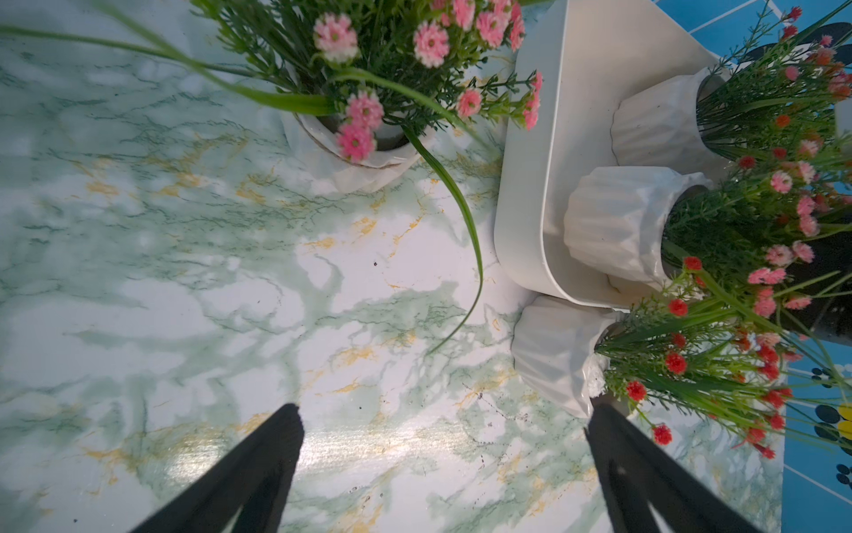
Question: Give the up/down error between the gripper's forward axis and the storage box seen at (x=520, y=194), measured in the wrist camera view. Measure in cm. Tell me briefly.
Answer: That's 2.0 centimetres up, gripper frame.

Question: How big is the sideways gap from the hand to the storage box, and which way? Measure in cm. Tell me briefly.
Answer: 6.3 centimetres right, roughly.

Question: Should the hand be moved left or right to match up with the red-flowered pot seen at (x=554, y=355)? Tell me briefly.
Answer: From what I can see, right.

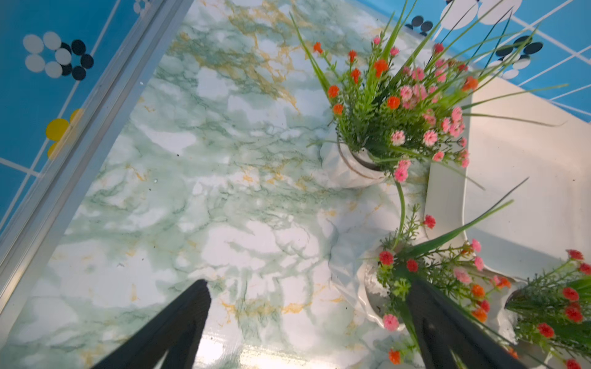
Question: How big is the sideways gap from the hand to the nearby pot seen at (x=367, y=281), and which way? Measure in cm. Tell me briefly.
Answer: 6.2 centimetres right, roughly.

